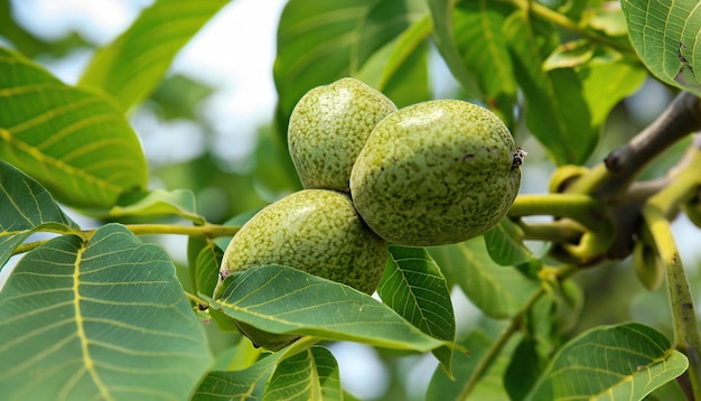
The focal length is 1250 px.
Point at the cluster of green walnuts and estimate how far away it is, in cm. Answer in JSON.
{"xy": [379, 184], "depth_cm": 36.4}
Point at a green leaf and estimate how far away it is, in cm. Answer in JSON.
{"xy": [317, 310], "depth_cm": 34.1}
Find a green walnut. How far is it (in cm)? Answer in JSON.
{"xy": [436, 174], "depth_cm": 35.8}
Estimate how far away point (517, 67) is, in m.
0.537
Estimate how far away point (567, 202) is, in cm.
45.0
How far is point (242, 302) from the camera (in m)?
0.354
